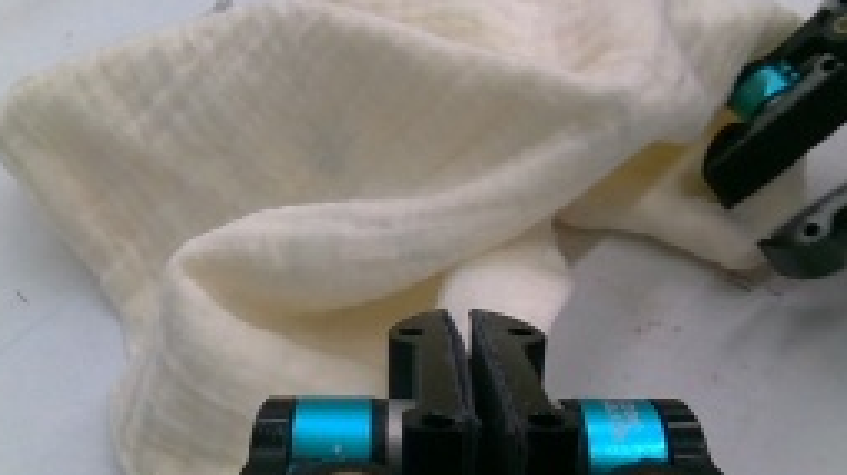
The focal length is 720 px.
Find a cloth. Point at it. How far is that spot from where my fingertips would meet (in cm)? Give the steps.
Where the fingertips would meet: pixel (450, 386), depth ~ 11.4 cm
Cloth: pixel (307, 164), depth ~ 18.2 cm
Ahead = object depth - fingertip depth = 18.2 - 11.4 = 6.8 cm
Right of the fingertips ~ -3.0 cm
Down from the fingertips ~ -5.1 cm
Straight-line distance = sqrt(ahead**2 + right**2 + down**2) = sqrt(6.8**2 + (-3.0)**2 + (-5.1)**2) = 9.0 cm
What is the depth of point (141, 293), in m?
0.194
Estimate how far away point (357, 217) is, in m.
0.150
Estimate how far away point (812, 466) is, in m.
0.168
